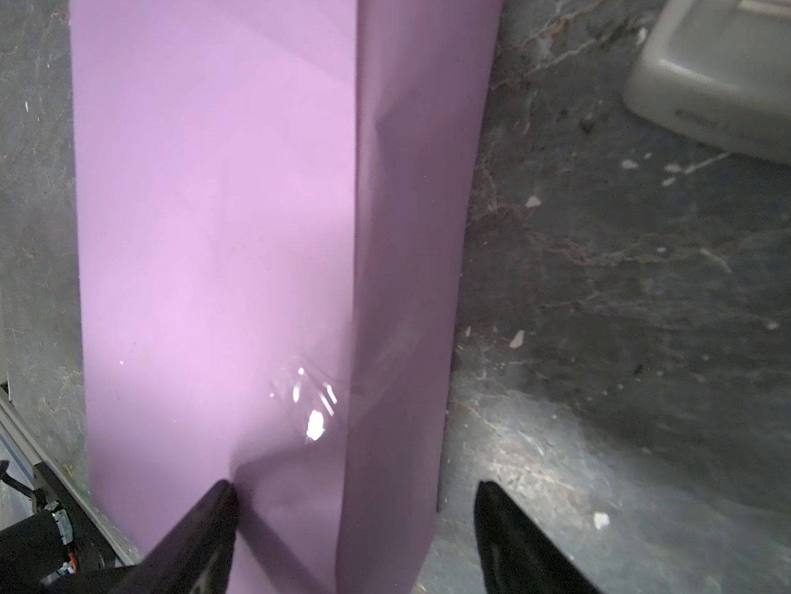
Which side of the fingers is the grey-white tape dispenser at column 761, row 75 on, and how far over in millimetres? Spell it out.
right: eighty-two millimetres
In the image, to point at the grey-white tape dispenser at column 761, row 75, up or down for the end effector?
up
